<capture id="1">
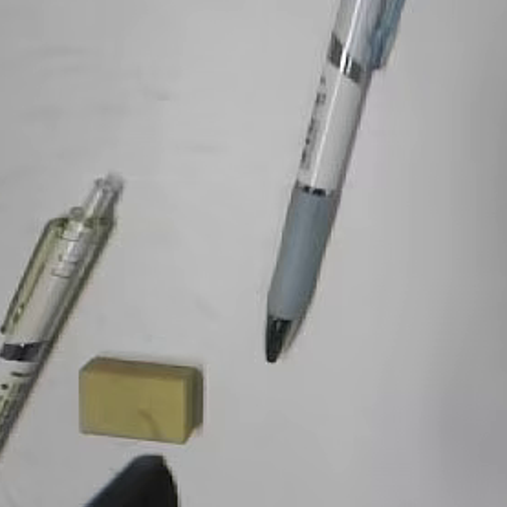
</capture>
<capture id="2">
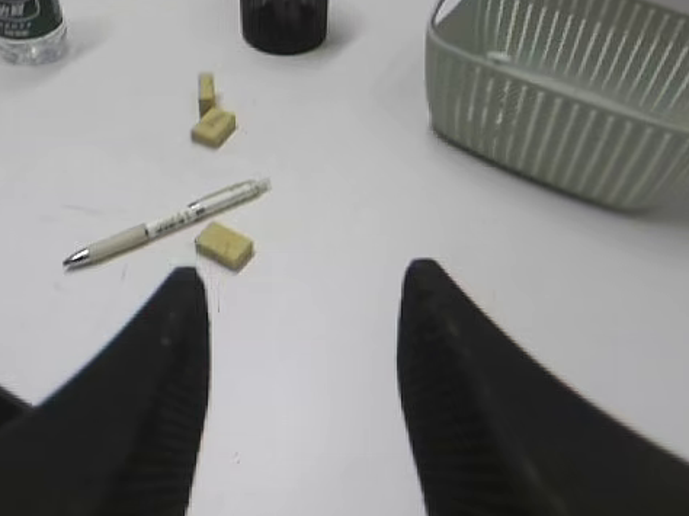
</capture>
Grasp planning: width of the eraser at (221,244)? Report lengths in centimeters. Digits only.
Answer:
2
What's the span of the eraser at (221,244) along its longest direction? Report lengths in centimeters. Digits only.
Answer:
4
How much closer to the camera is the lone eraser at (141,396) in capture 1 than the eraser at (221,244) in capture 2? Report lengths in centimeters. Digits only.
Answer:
18
